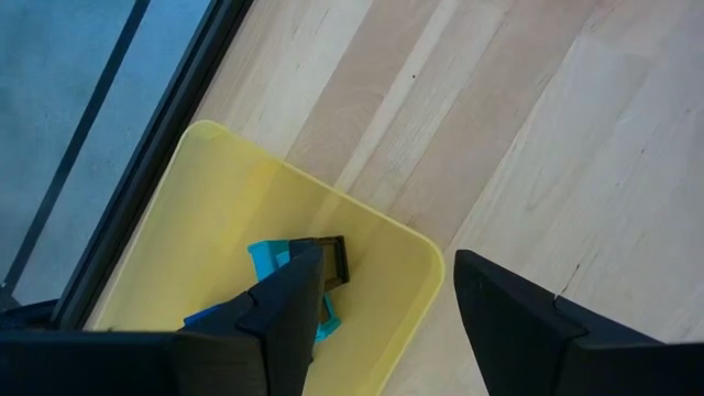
Input: What's the forward offset of the yellow tray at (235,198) from the fingertips along the tool axis?
1. 18.1 cm 2. 147.1 cm 3. 73.1 cm 4. 36.3 cm
Output: 1
Input: Which way must you shift to be aligned with the yellow tray: left or right?
1. left 2. right
Output: 1
